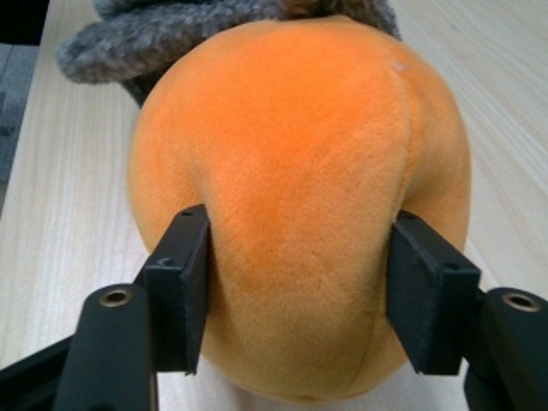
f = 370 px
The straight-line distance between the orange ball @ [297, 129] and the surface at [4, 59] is 1.78 meters.
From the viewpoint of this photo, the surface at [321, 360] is 0.08 meters away.
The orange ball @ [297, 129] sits 0.08 meters from the camera.
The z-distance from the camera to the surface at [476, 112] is 0.26 meters.
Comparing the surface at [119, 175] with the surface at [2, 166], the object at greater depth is the surface at [2, 166].
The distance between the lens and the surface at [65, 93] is 0.24 meters.
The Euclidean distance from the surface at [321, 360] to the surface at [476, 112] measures 0.24 meters.
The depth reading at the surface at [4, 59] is 1.40 meters.
